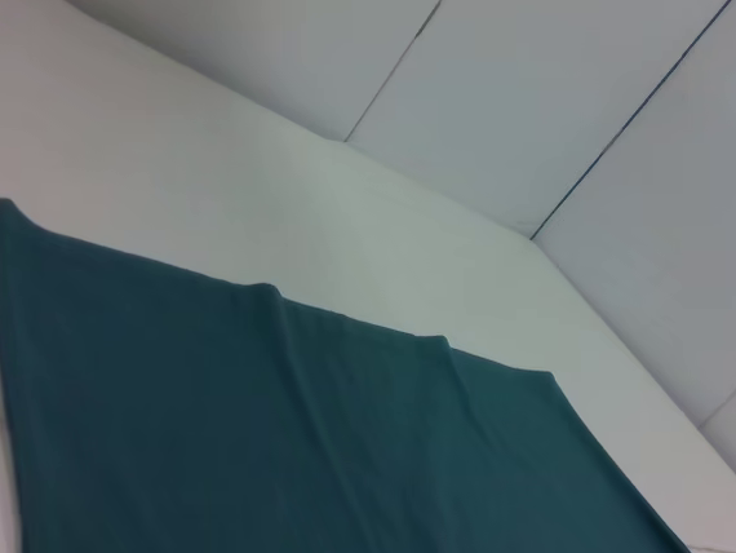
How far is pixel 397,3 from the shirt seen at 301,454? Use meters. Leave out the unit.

0.622

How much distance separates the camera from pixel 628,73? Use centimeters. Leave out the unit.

107.7

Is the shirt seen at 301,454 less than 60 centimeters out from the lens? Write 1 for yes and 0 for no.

1

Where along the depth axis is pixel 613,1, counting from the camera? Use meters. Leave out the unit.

1.001

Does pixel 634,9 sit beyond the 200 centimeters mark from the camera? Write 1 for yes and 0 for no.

0

